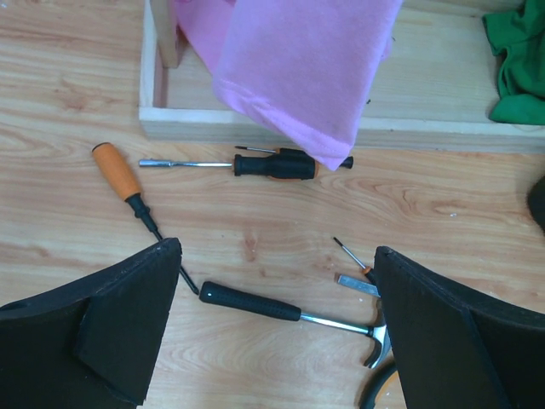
Question: Sweeping your eyes across the image from left to right, which do you reach first, the black-handled screwdriver located at (283, 151) or the big screwdriver located at (114, 168)?
A) the black-handled screwdriver
B) the big screwdriver
Answer: B) the big screwdriver

Question: If the arm must stay on the far side of the big screwdriver located at (114, 168) from the black-handled screwdriver located at (283, 151), which side of the big screwdriver located at (114, 168) should it be on, left or right?
A) right
B) left
Answer: B) left

Question: In standard image coordinates, where y grows downward, which of the big screwdriver located at (114, 168) or the hammer located at (216, 294) has the smaller y value?
A) the big screwdriver
B) the hammer
Answer: A) the big screwdriver

Question: Which word, left or right, makes 'the hammer located at (216, 294) is not to the ___ of the gripper' true from the camera's view?
A) right
B) left
Answer: A) right

